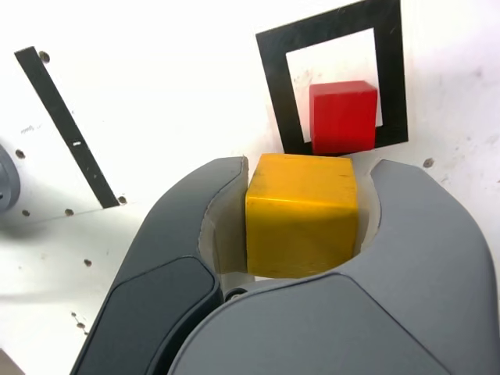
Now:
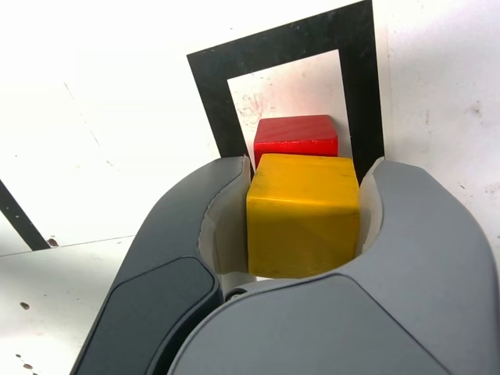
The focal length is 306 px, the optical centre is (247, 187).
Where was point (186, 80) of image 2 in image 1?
[253, 54]
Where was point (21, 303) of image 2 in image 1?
[85, 260]
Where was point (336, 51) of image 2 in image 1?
[371, 29]
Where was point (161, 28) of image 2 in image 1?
[237, 13]
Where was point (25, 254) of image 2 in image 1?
[96, 212]
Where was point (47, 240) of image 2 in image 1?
[117, 197]
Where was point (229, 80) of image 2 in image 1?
[287, 54]
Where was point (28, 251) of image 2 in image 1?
[99, 209]
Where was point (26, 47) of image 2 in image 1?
[128, 29]
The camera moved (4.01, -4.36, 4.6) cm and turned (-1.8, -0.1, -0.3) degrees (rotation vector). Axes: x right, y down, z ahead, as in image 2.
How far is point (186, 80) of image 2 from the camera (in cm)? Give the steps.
Same point in image 1: (253, 54)
Lens distortion: small
Without the rotation = (253, 54) rotated by (1.8, 0.1, 0.3) degrees = (254, 42)
Parallax in x = 254 - 186 = 68 px
Pixels from centre = 254 - 247 = 7 px
Depth = (focal length * move right - pixels from centre * move ahead) / parallax = (306 * 4.01 - 7 * 4.6) / 68 = (1227.06 - 32.2) / 68 = 1194.86 / 68 = 17.6 cm
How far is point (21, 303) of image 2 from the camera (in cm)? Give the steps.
Same point in image 1: (85, 260)
Lens distortion: small
Without the rotation = (85, 260) rotated by (1.8, 0.1, 0.3) degrees = (86, 249)
Parallax in x = 86 - 21 = 65 px
Pixels from centre = 86 - 247 = -161 px
Depth = (focal length * move right - pixels from centre * move ahead) / parallax = (306 * 4.01 - (-161) * 4.6) / 65 = (1227.06 - (-740.6)) / 65 = 1967.66 / 65 = 30.3 cm
